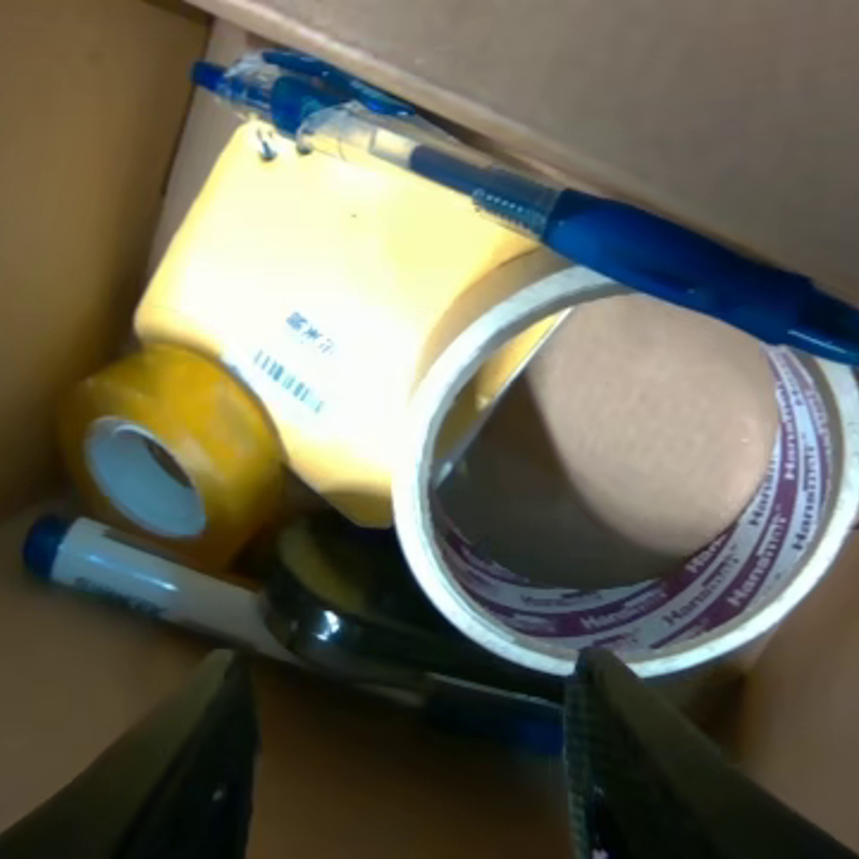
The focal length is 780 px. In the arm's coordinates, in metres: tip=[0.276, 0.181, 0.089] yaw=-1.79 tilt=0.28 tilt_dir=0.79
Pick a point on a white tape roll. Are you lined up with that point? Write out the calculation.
White tape roll: at (671, 621)
Going straight down, the gripper lands at: (508, 461)
Error right in the picture ~ 0.038 m
Error up in the picture ~ -0.025 m
Picture right, in the arm's axes = (cos(yaw), sin(yaw)) = (cos(-1.79), sin(-1.79)) = (-0.217, -0.976)
Picture up, in the arm's axes = (-sin(yaw), cos(yaw)) = (0.976, -0.217)
Move = error right * picture right + error up * picture up = 0.038 * (-0.217, -0.976) + (-0.025) * (0.976, -0.217) = (-0.033, -0.032) m
Goal = tip + move = (0.276, 0.181) + (-0.033, -0.032) = (0.243, 0.149) m
Length of the move = sqrt((-0.033)**2 + (-0.032)**2) = 0.046 m
Lined up (within 0.02 m)? 0.046 >= 0.02, so no
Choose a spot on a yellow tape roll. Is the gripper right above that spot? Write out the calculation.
Yellow tape roll: at (168, 440)
Going straight down, the gripper lands at: (508, 461)
Error right in the picture ~ -0.075 m
Error up in the picture ~ 0.008 m
Picture right, in the arm's axes = (cos(yaw), sin(yaw)) = (cos(-1.79), sin(-1.79)) = (-0.217, -0.976)
Picture up, in the arm's axes = (-sin(yaw), cos(yaw)) = (0.976, -0.217)
Move = error right * picture right + error up * picture up = -0.075 * (-0.217, -0.976) + 0.008 * (0.976, -0.217) = (0.024, 0.071) m
Goal = tip + move = (0.276, 0.181) + (0.024, 0.071) = (0.300, 0.252) m
Length of the move = sqrt(0.024**2 + 0.071**2) = 0.075 m
Lined up (within 0.02 m)? 0.075 >= 0.02, so no
